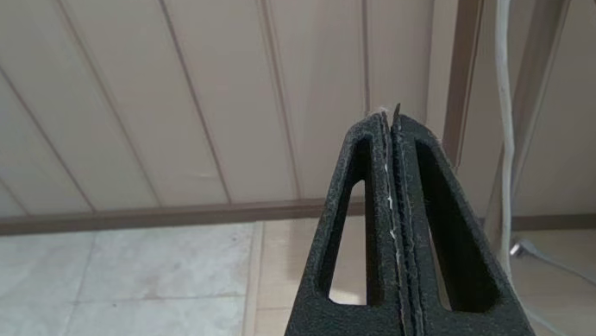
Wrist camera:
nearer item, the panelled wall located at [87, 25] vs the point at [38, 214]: panelled wall located at [87, 25]
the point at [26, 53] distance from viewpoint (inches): 33
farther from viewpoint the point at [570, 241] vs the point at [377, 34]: point at [570, 241]
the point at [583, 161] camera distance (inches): 36
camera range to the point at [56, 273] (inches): 43
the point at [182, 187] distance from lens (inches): 43
